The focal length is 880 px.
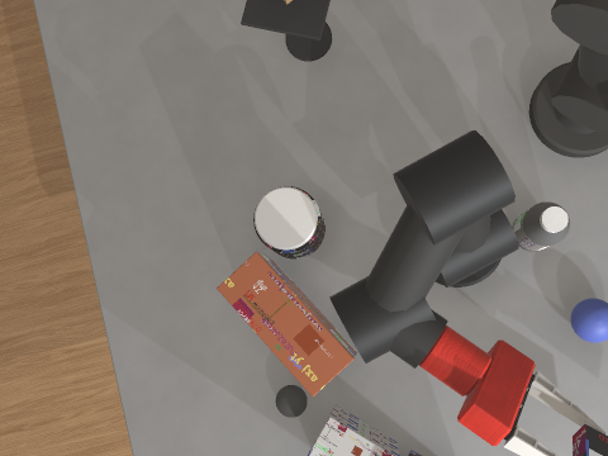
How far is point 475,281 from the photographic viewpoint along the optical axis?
3.888 ft

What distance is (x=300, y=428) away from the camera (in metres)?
1.22

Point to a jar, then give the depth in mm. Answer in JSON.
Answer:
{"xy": [289, 222], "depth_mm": 1107}

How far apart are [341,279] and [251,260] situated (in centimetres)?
23.6

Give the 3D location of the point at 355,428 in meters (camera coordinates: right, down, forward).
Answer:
(0.061, 0.243, 1.090)

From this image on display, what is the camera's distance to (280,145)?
125.8 cm

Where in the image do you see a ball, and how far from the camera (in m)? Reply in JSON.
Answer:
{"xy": [594, 321], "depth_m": 1.147}

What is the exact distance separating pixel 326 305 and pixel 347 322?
0.556ft

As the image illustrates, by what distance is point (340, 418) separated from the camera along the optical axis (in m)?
1.10

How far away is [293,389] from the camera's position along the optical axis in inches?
46.76

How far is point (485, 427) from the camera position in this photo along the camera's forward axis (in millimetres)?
1031

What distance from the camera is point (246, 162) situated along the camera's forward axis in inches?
49.57

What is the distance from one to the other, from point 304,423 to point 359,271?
0.22m

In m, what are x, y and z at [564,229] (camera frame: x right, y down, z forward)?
(0.313, 0.002, 1.094)

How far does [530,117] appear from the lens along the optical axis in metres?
1.23

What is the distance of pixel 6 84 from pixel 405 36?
4.457ft

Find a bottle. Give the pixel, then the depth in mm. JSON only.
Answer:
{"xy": [541, 226], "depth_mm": 1085}
